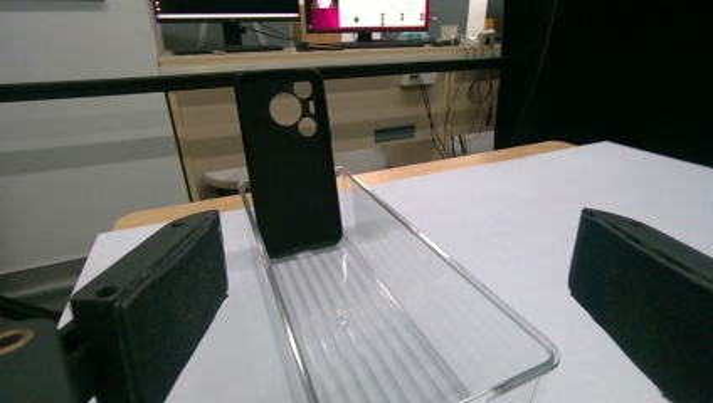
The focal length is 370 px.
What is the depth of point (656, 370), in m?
0.07
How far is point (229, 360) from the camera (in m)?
0.24
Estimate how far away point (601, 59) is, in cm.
128.7
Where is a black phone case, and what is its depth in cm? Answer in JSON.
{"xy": [308, 180], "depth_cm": 33.9}
